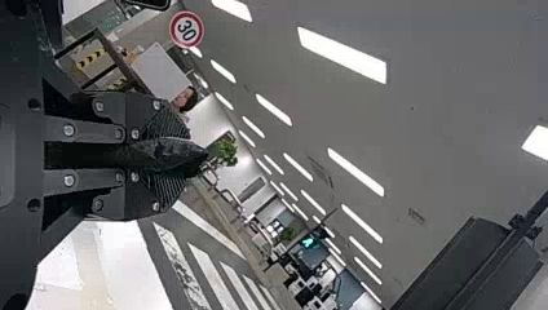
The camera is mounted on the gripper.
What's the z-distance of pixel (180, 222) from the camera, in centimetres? 421.9 centimetres
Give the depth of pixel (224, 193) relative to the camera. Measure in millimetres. 8261 millimetres
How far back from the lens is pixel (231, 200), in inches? 325.8 inches
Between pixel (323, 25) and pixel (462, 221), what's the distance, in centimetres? 273.7 centimetres
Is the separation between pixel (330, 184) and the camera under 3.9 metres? no
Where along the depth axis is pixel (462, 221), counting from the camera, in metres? 3.262 metres
